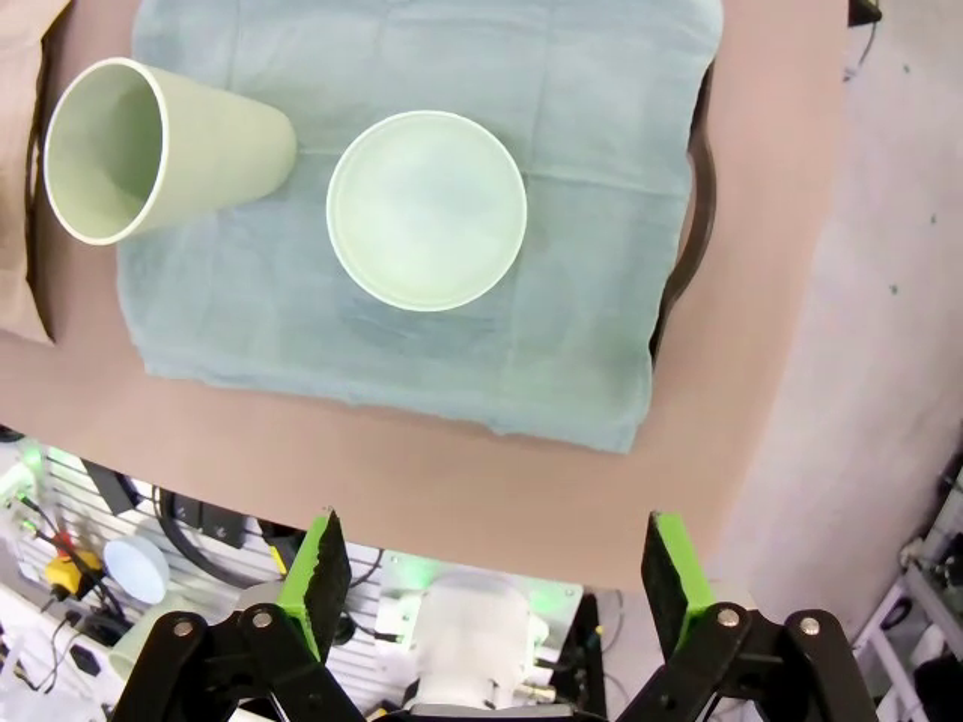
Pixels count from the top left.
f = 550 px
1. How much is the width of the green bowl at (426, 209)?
I'd estimate 11.7 centimetres.
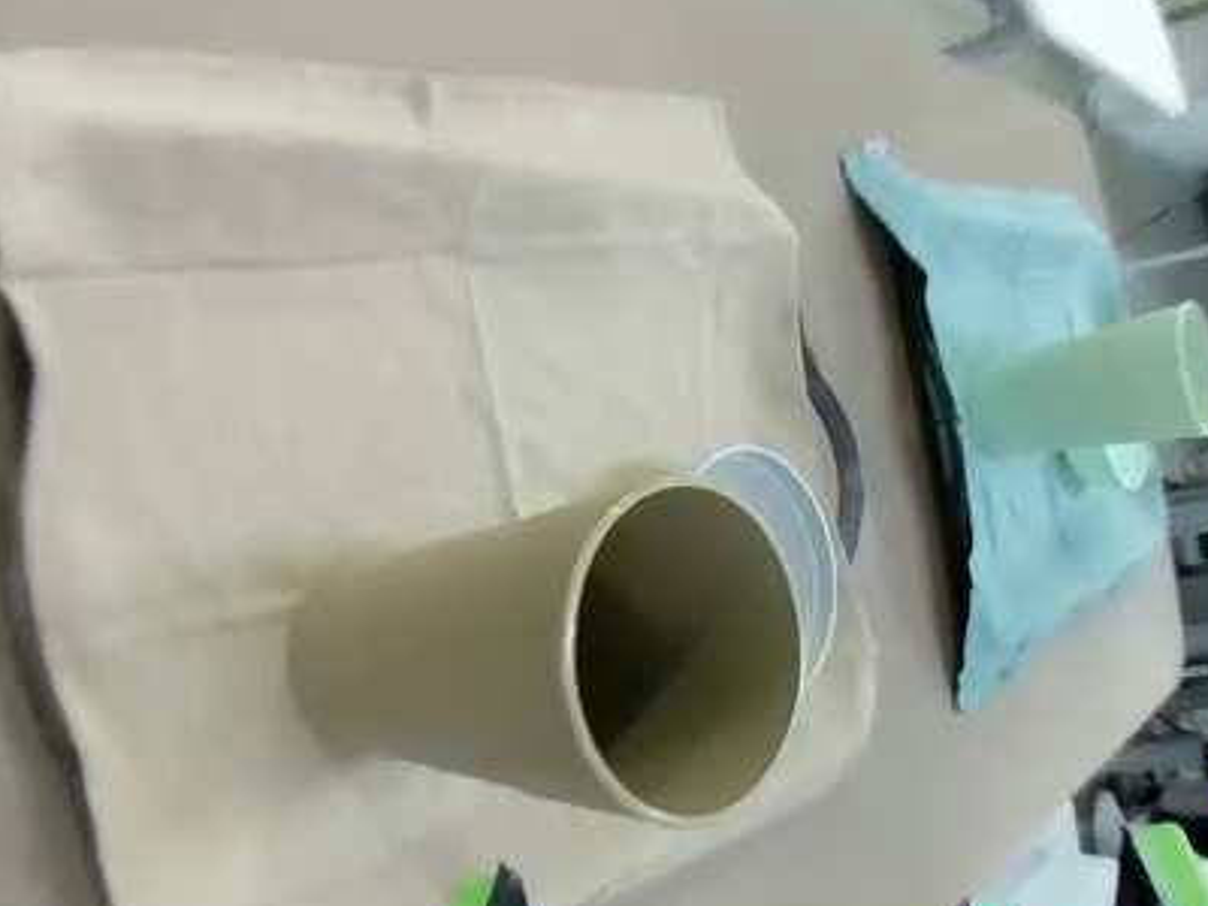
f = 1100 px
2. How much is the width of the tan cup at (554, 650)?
I'd estimate 7.6 centimetres.
